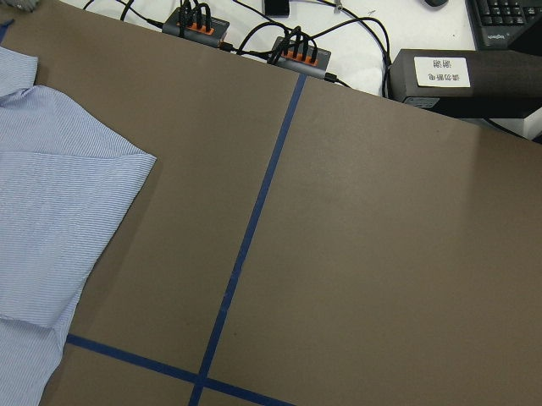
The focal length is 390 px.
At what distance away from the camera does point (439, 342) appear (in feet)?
1.48

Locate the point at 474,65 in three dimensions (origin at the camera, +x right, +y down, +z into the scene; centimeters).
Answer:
(30.4, -20.5, 58.7)

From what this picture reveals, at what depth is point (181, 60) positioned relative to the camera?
52.3cm

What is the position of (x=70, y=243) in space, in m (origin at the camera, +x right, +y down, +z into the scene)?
(-0.226, 0.047, 0.440)

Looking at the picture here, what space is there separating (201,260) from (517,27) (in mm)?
659

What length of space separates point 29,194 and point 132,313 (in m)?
0.19

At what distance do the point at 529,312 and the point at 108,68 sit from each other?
60.8 centimetres

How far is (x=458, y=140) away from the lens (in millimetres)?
515

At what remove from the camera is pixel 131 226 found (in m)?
0.47

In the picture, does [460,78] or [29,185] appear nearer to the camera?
[29,185]

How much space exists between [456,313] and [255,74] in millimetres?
391

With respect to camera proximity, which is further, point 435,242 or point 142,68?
point 142,68

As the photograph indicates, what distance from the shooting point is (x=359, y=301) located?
0.46 meters

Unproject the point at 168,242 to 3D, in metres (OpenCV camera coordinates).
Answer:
(-0.122, 0.048, 0.463)

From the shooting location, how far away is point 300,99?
0.52 metres

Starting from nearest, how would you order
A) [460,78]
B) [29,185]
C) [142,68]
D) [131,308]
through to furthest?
[131,308]
[29,185]
[142,68]
[460,78]

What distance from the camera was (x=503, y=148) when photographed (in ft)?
1.69

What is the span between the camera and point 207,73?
1.709 feet

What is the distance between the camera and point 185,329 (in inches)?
17.26

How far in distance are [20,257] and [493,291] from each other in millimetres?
557

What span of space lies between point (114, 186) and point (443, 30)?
60.2 centimetres

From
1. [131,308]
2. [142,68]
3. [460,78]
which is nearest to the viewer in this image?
[131,308]

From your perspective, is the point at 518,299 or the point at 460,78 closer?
the point at 518,299
